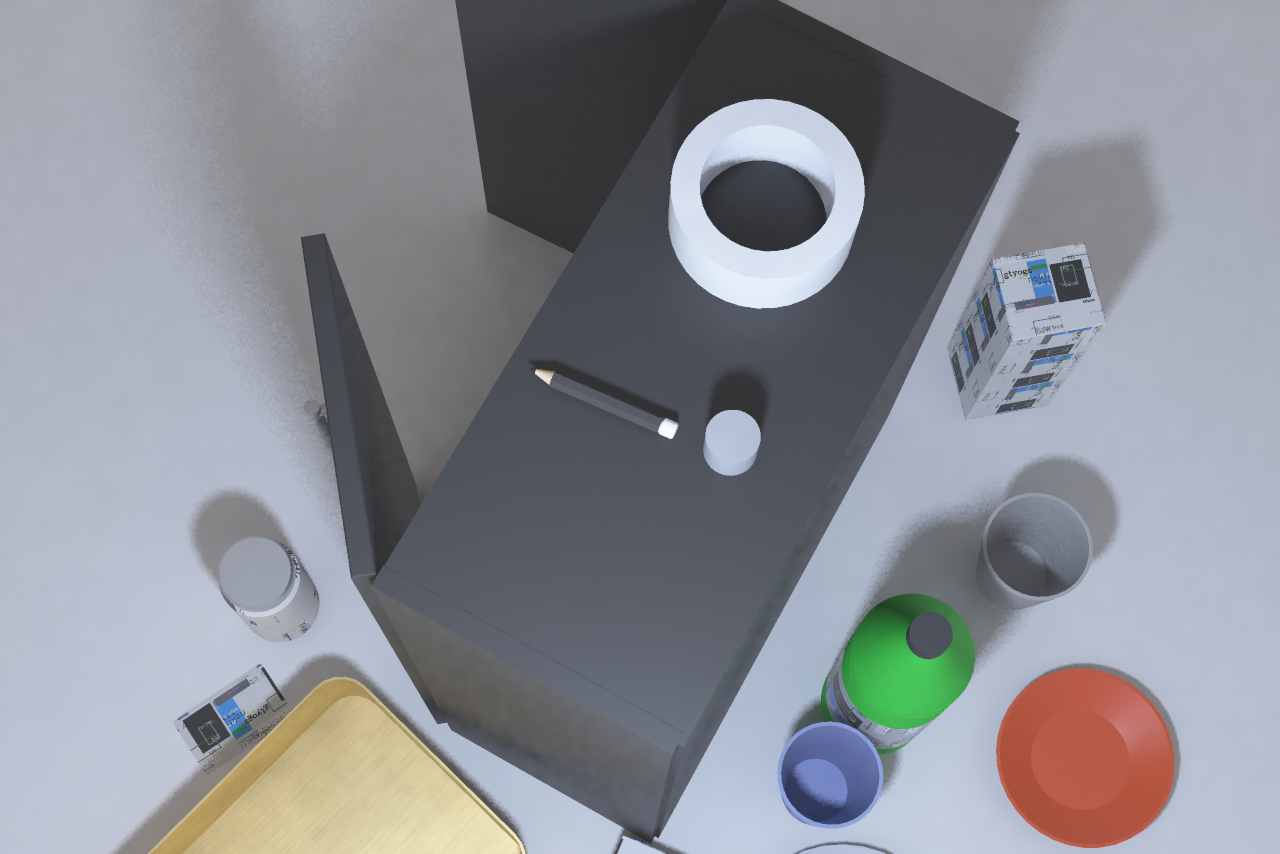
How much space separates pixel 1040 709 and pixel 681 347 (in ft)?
2.176

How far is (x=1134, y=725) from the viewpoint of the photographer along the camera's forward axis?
1.656 m

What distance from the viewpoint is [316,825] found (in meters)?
1.632

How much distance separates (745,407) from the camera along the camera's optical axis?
113.3 centimetres

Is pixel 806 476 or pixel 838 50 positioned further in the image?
pixel 838 50

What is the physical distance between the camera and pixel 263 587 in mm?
1552

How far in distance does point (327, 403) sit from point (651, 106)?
1.315 ft

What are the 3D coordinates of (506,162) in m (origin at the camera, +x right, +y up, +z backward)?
(-0.110, 0.218, -1.651)

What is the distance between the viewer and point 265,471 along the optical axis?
1.718m

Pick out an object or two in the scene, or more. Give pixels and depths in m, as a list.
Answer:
- box (1025, 330): 1.535 m
- card (232, 719): 1.657 m

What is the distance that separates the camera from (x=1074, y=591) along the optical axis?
1698 millimetres

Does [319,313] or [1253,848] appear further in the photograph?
[1253,848]

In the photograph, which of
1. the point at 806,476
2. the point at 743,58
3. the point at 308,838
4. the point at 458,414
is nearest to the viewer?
the point at 806,476

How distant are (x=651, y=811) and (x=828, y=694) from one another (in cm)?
25.9

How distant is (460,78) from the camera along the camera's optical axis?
1824 mm

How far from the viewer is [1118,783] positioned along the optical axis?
1650mm

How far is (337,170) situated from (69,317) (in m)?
0.268

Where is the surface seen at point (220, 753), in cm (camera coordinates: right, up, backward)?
(-34.5, -26.8, -164.9)
